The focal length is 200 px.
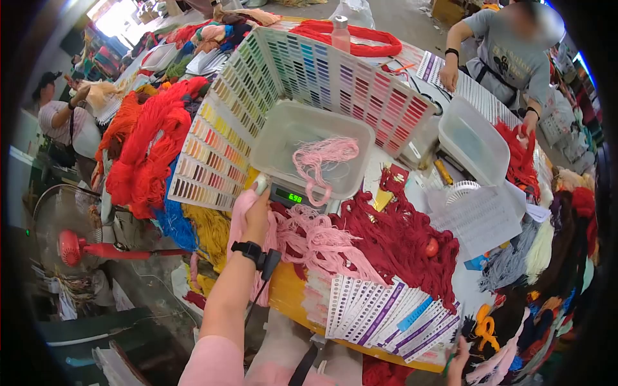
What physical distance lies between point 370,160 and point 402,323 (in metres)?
0.518

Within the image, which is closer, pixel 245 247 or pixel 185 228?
pixel 245 247

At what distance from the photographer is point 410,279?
1.592ft

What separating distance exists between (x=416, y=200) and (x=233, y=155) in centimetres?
54.0

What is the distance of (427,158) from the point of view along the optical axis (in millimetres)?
533

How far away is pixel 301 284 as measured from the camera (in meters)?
0.536

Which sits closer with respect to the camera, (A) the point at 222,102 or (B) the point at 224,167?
(A) the point at 222,102

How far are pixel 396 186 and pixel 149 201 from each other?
2.562 feet

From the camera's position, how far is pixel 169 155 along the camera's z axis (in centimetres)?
49.4

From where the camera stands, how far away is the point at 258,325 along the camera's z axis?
41.11 inches

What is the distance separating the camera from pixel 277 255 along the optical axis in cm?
41.2

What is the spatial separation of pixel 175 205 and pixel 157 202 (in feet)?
0.247

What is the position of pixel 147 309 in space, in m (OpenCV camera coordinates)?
(-1.422, 1.020, 1.065)

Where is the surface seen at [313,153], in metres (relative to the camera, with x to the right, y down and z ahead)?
(0.012, -0.105, 0.518)

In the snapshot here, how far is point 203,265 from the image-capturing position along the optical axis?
39.96 inches

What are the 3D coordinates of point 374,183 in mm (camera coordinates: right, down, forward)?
(184, -27, 542)

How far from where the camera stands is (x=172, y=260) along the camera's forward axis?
114.1 centimetres

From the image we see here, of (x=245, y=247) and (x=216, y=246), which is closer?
(x=245, y=247)

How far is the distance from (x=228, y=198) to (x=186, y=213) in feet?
0.571

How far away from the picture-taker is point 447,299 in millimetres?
438

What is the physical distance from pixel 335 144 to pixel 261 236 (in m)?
0.299
